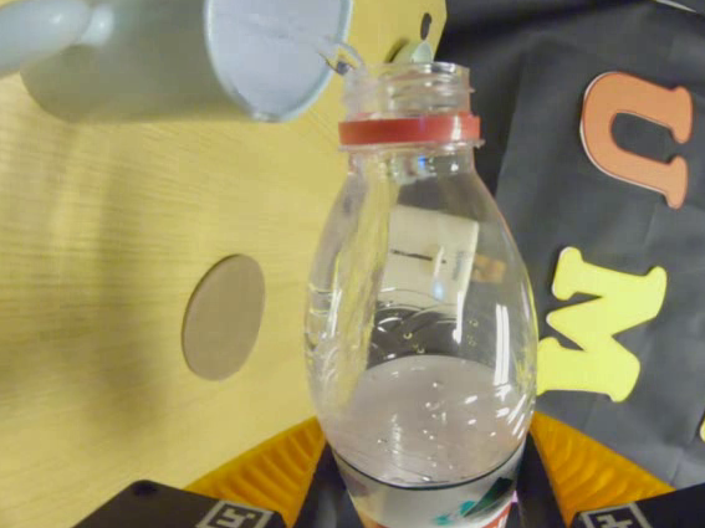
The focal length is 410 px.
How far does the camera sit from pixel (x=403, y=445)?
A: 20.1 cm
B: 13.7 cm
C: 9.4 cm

C

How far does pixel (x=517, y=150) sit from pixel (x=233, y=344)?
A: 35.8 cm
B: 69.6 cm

B

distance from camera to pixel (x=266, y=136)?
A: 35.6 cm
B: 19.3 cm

A

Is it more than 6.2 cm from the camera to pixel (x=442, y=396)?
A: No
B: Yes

B

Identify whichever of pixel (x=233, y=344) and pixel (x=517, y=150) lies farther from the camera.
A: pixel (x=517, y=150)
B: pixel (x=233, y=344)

A

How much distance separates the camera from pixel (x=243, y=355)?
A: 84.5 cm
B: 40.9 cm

B

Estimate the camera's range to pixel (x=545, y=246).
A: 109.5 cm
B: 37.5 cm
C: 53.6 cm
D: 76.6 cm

D

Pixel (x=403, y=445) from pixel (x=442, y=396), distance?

1.9 cm.

